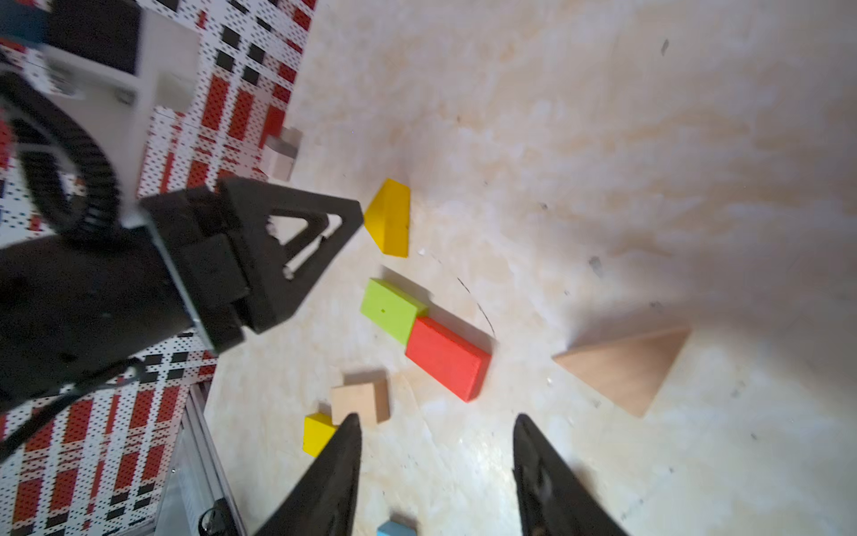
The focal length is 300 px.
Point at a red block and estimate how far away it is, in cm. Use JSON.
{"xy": [438, 350], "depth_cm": 20.4}
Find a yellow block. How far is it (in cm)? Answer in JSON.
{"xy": [385, 218], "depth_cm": 23.4}
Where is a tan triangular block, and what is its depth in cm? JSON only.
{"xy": [623, 367], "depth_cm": 12.8}
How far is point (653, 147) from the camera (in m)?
0.155
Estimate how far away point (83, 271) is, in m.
0.116
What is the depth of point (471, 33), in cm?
23.5
